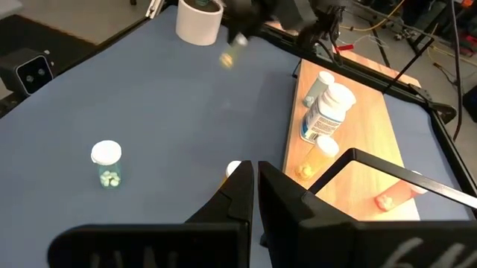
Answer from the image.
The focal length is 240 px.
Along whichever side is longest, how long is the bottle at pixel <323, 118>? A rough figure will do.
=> 9 centimetres.
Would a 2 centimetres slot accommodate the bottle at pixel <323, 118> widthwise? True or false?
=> False.
